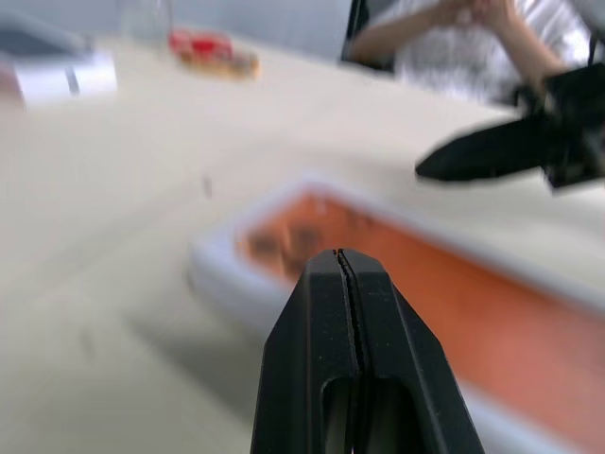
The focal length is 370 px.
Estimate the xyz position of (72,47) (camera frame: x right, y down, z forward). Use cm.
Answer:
(-25.1, -19.6, 39.7)

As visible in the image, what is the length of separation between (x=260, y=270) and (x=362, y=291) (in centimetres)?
8.9

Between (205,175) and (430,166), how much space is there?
0.16m

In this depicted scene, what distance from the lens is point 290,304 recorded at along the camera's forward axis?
7.3 centimetres

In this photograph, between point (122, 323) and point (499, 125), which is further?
point (499, 125)

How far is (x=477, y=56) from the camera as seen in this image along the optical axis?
3.026 feet

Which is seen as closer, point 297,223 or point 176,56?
point 297,223

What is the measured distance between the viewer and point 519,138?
20.8cm

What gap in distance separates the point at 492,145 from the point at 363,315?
18.6cm

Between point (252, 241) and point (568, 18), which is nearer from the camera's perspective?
point (252, 241)

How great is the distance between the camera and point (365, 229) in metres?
0.18

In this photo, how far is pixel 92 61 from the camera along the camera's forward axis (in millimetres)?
377

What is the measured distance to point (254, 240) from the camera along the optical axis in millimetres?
163

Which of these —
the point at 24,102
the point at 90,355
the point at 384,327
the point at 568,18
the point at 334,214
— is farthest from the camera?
the point at 568,18

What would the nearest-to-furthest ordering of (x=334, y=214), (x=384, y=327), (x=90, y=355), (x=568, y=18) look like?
(x=384, y=327)
(x=90, y=355)
(x=334, y=214)
(x=568, y=18)

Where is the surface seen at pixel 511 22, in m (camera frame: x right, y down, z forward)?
(0.455, -0.451, 0.801)

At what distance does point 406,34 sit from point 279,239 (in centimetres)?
87.1

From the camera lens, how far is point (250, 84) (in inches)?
18.46

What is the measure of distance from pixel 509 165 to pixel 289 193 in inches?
4.92

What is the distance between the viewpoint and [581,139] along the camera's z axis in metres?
0.19

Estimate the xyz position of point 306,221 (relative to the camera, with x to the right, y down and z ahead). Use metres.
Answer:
(0.002, -0.003, 0.178)

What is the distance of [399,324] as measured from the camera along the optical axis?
0.211 feet
